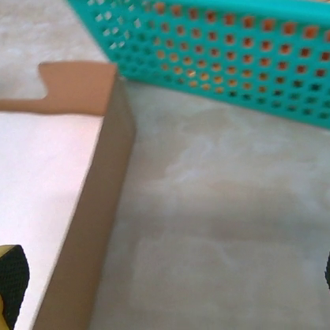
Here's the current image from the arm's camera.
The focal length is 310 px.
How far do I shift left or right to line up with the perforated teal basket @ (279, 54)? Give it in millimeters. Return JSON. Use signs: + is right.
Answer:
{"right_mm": 57}
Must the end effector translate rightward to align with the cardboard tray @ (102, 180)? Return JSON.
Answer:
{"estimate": false}
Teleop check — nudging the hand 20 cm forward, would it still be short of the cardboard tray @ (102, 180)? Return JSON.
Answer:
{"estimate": false}
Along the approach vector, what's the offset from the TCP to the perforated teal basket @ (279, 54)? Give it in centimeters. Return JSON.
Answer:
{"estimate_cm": 10.8}
